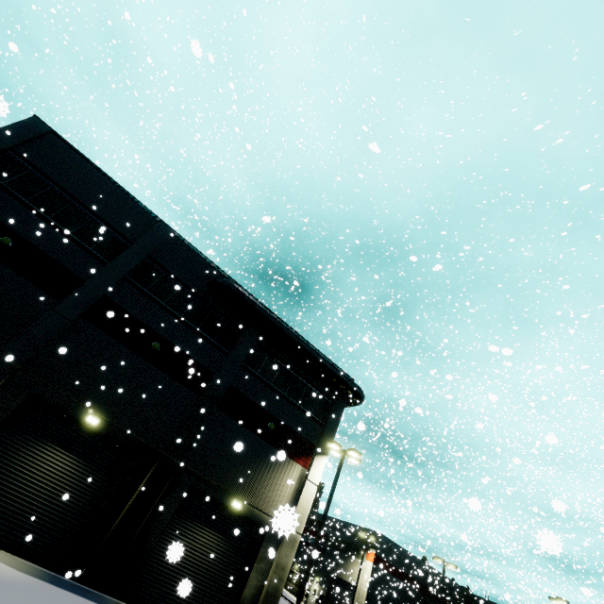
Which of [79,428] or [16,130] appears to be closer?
[79,428]

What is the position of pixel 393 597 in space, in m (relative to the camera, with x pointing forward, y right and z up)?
(39.53, 11.92, -38.73)

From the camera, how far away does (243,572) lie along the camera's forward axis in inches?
590

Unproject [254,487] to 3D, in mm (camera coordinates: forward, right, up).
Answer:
(16281, -2569, -9998)

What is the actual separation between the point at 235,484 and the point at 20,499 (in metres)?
8.68

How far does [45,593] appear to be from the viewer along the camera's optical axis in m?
9.55

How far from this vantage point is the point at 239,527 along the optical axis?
1554 centimetres

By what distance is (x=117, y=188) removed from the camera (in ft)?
57.6

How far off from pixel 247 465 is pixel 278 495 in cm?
256

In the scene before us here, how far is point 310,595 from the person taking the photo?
43.1 metres

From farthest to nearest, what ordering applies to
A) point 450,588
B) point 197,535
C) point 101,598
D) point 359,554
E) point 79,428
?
point 450,588 → point 359,554 → point 197,535 → point 79,428 → point 101,598

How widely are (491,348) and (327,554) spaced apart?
54.6 m

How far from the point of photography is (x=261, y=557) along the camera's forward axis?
50.4 ft

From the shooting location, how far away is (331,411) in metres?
20.6

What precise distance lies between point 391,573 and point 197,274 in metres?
47.7

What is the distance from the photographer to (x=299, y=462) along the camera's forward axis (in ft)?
59.7

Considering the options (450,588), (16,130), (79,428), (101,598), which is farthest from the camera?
(450,588)

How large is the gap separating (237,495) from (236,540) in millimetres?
2143

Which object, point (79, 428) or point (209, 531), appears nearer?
point (79, 428)

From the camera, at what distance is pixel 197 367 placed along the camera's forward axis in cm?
1670

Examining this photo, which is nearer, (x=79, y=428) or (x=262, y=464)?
(x=79, y=428)

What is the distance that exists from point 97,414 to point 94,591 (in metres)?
6.41

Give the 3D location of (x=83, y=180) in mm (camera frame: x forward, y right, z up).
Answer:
(16609, -12016, 6670)
